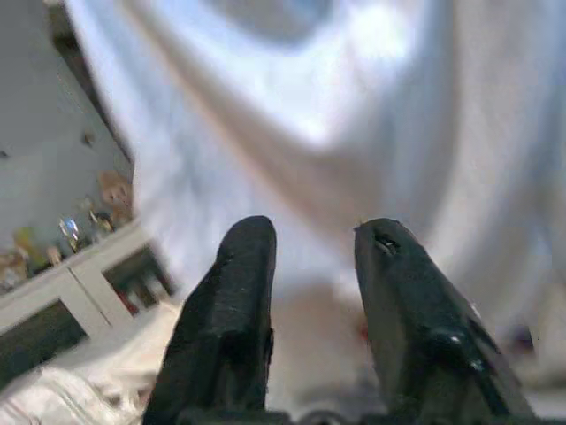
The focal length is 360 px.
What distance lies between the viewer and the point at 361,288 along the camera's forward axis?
0.092 metres

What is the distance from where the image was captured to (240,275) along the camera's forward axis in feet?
0.223

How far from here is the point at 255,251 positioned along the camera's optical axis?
0.076 meters

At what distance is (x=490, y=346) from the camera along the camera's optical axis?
0.062 metres

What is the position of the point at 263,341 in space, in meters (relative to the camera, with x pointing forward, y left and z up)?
(0.062, 0.004, -0.022)

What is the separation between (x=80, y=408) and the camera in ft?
1.387

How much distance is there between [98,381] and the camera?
511mm

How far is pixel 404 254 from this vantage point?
75 millimetres

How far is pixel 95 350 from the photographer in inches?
30.19

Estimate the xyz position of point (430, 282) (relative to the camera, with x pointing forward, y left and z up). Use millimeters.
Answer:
(67, -27, -13)

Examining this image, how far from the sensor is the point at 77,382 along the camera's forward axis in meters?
0.472
